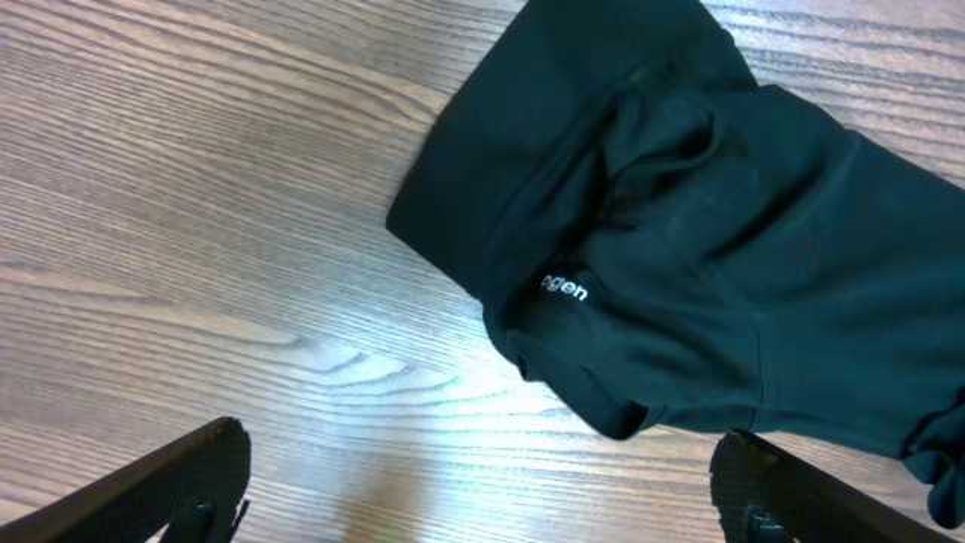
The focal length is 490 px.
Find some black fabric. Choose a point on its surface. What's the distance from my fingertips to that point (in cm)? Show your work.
Where the fingertips would meet: pixel (479, 446), depth ≈ 9.5 cm
Black fabric: pixel (704, 254), depth ≈ 26.4 cm
Ahead = object depth - fingertip depth = 26.4 - 9.5 = 16.9 cm
Right of the fingertips ≈ 12.0 cm
Down from the fingertips ≈ -4.4 cm
Distance = sqrt(ahead^2 + right^2 + down^2) = sqrt(16.9^2 + 12.0^2 + (-4.4)^2) = 21.2 cm
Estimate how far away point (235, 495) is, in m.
0.092
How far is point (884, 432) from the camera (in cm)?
30.9
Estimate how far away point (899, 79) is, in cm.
24.9
